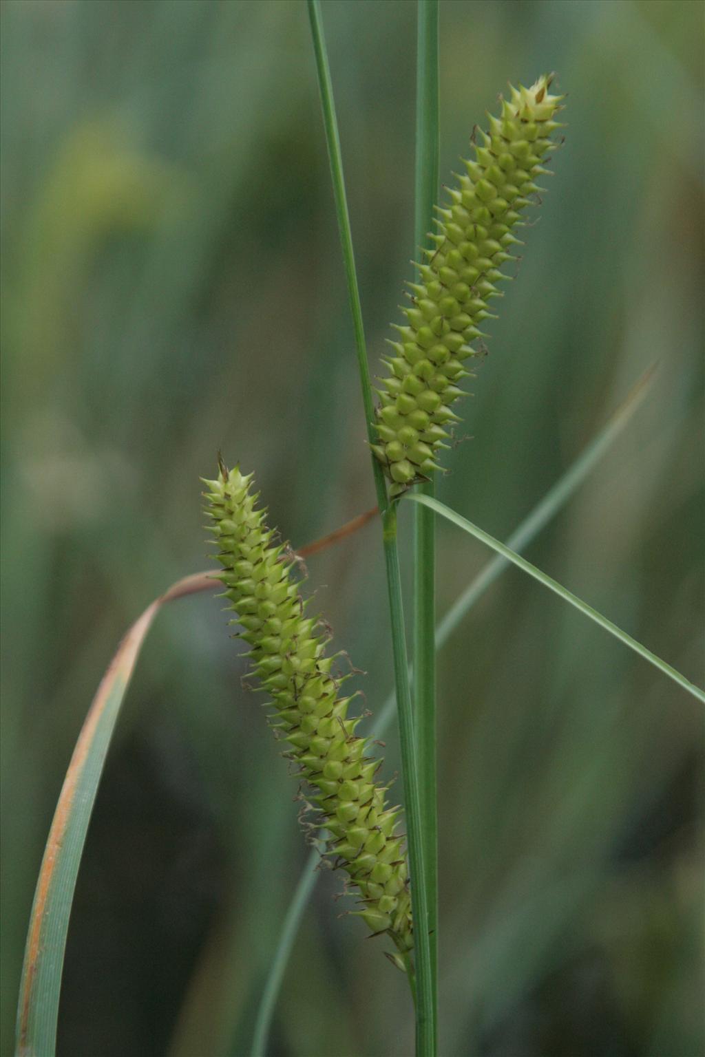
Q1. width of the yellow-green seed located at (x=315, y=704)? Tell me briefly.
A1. Best guess: 0.008m.

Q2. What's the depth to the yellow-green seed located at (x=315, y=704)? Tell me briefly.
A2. 0.150m or so.

